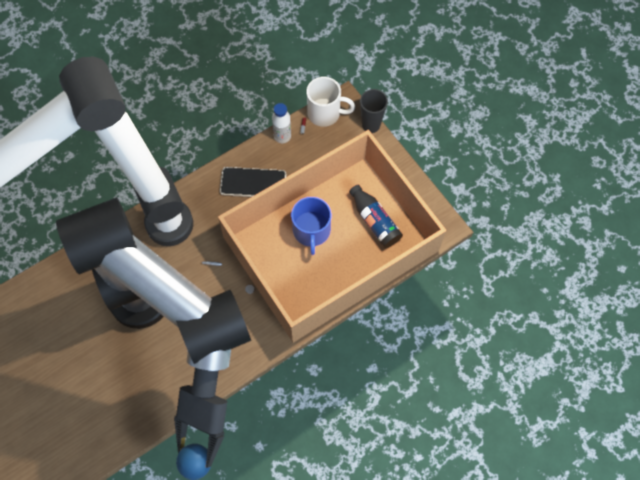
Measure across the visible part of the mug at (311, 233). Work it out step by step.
True span ≈ 13.6 cm
Endpoints: (311, 197), (311, 254)
Span in the image = 254 − 197 = 57 px
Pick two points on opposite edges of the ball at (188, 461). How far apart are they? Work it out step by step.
True span ≈ 5.6 cm
Endpoints: (176, 464), (205, 459)
Span in the image = √((205 − 176)² + (464 − 459)²) = 29 px
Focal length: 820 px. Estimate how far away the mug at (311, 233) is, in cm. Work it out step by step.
Depth = focal length × true span / span in the image = 820 × 13.6 / 57 = 195.6 cm
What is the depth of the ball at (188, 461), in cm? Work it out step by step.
Depth = focal length × true span / span in the image = 820 × 5.6 / 29 = 158.3 cm
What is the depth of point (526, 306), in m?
2.658
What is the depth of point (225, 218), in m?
1.810
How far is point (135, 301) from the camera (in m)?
1.742
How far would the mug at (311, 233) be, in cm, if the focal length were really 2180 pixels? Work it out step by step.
Depth = focal length × true span / span in the image = 2180 × 13.6 / 57 = 520.1 cm
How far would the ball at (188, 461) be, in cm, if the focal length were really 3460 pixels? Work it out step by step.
Depth = focal length × true span / span in the image = 3460 × 5.6 / 29 = 668.1 cm
